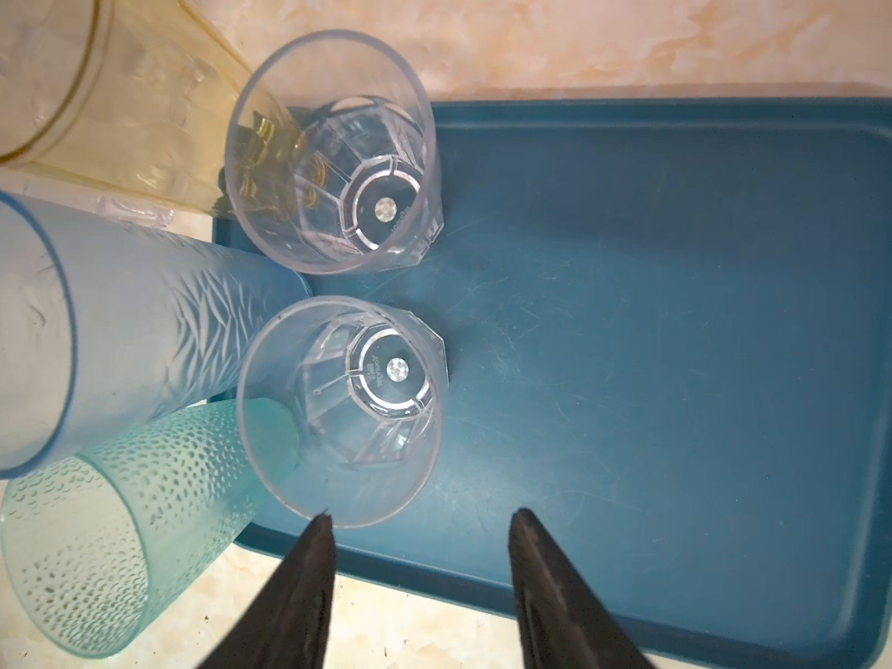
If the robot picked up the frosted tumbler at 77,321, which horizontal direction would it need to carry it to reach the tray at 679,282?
right
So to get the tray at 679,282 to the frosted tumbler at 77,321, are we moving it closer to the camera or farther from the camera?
closer
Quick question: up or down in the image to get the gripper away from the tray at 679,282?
down
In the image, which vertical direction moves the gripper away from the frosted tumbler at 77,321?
down
